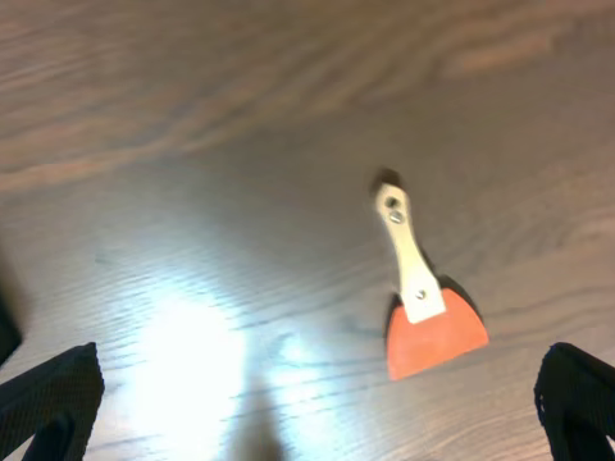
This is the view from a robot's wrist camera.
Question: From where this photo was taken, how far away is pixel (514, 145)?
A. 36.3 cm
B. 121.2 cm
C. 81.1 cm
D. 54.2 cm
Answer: A. 36.3 cm

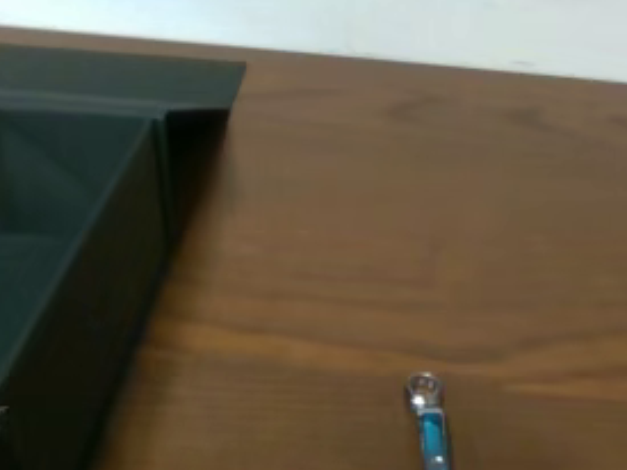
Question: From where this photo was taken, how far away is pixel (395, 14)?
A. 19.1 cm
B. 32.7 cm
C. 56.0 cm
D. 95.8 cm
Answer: C. 56.0 cm

